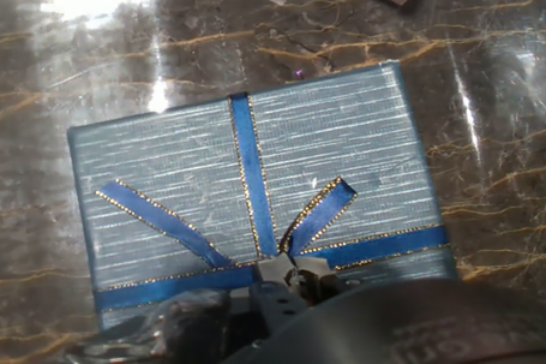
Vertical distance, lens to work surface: 0.34 m
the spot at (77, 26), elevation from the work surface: 0.00 m
